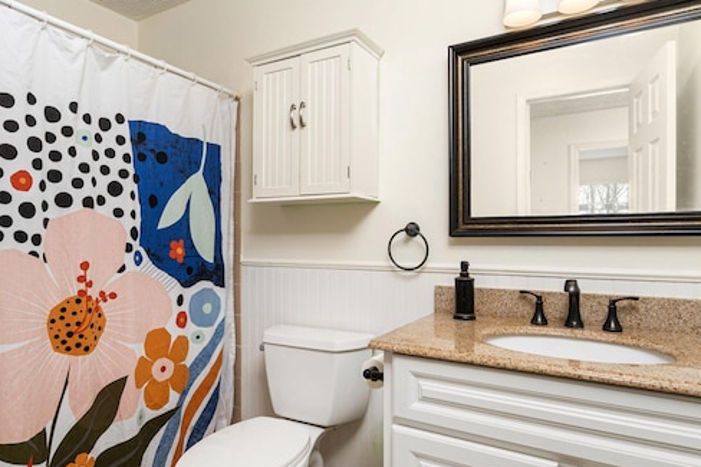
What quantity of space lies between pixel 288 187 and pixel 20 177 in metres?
0.85

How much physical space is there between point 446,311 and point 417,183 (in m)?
0.50

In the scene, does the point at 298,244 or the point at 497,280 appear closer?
the point at 497,280

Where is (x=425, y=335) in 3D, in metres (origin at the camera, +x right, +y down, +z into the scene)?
(0.21, 0.29, 1.17)

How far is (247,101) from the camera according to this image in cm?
214

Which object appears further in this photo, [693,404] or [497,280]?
[497,280]

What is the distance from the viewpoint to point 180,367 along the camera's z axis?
1.79 meters

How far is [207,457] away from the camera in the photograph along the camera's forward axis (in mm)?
1283

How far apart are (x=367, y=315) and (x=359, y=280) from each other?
0.14 m

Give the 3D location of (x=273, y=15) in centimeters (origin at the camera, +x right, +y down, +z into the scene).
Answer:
(-36, -103, 206)

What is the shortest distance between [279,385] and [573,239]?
119 cm

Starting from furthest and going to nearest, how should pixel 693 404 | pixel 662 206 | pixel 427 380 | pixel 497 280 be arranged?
1. pixel 497 280
2. pixel 662 206
3. pixel 427 380
4. pixel 693 404

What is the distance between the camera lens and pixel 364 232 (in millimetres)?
1758

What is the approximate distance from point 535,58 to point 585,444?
1179 millimetres

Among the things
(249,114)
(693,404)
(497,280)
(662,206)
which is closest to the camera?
(693,404)

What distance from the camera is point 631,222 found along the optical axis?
1275 mm

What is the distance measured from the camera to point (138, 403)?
63.9 inches

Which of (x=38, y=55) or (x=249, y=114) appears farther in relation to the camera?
(x=249, y=114)

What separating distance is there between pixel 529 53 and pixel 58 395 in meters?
1.94

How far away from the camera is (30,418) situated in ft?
4.36

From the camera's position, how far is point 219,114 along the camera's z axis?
2010mm

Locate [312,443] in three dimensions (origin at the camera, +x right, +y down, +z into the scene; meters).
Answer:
(-0.13, 0.72, 1.43)

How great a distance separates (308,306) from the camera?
1872 mm
